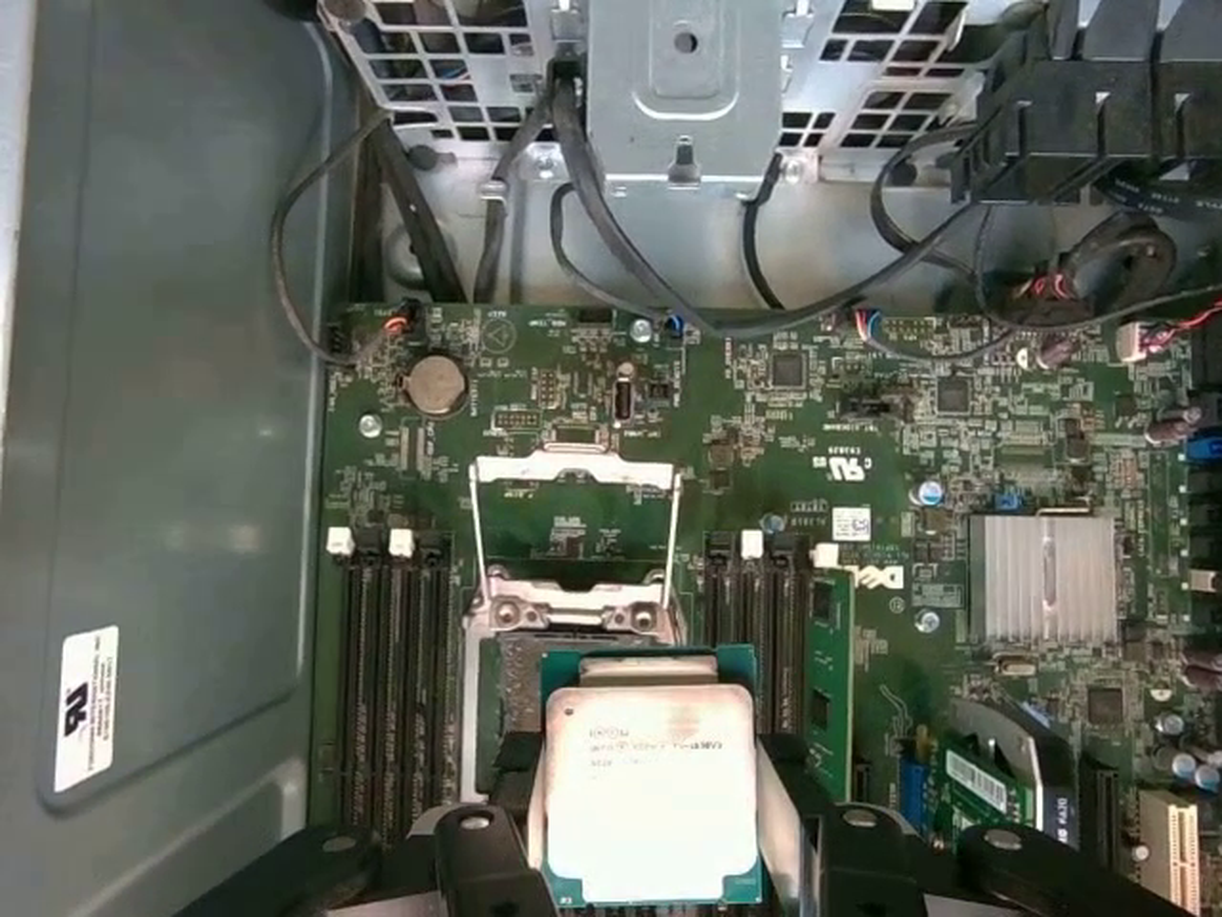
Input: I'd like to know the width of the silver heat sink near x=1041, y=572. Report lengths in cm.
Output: 4.7 cm.
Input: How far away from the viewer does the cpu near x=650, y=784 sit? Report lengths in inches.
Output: 6.0 in.
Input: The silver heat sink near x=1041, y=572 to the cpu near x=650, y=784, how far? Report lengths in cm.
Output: 16.8 cm.
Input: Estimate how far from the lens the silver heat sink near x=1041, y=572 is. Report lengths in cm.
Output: 24.8 cm.
